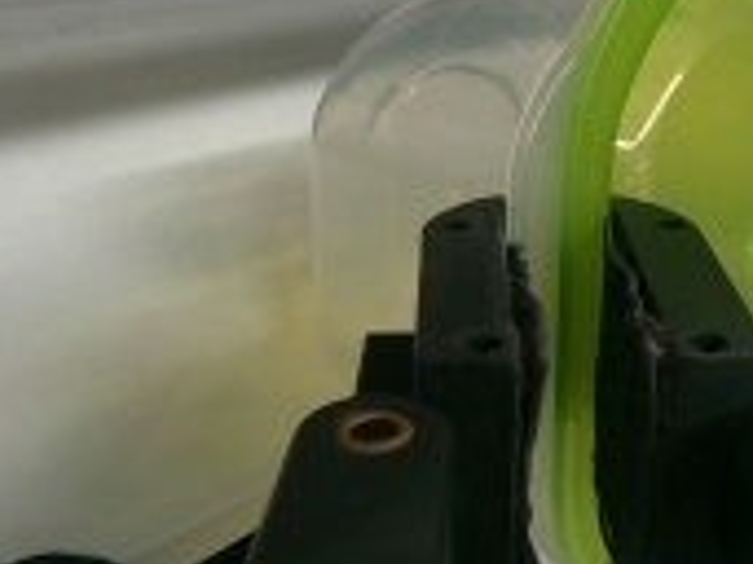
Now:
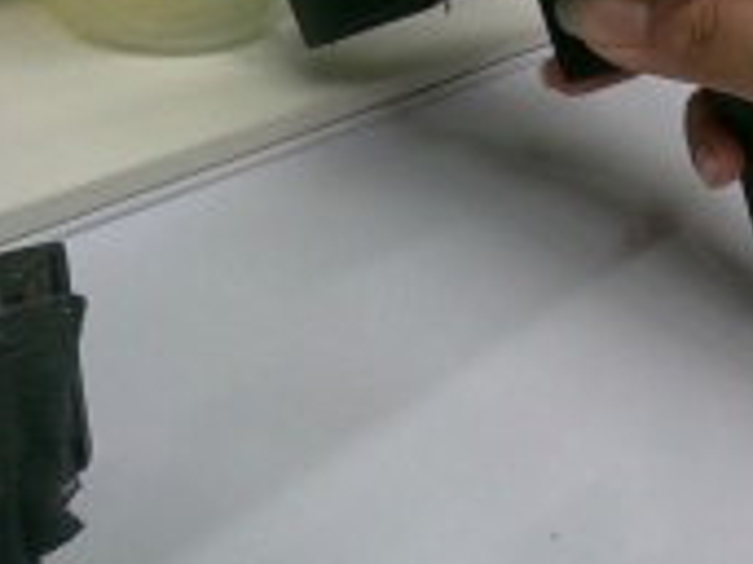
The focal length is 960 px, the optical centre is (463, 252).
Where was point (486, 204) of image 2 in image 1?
hidden
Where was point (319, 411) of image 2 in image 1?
out of view
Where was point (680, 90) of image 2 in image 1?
out of view
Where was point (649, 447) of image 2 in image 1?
out of view
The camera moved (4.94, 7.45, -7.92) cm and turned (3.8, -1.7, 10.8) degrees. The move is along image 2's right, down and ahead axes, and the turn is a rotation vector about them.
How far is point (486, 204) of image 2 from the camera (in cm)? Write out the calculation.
In image 1: hidden, so can't triangulate
Depth by eye ≈ 27.7 cm
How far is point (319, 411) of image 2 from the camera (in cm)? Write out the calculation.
In image 1: out of view, so can't triangulate
Depth by eye ≈ 20.7 cm
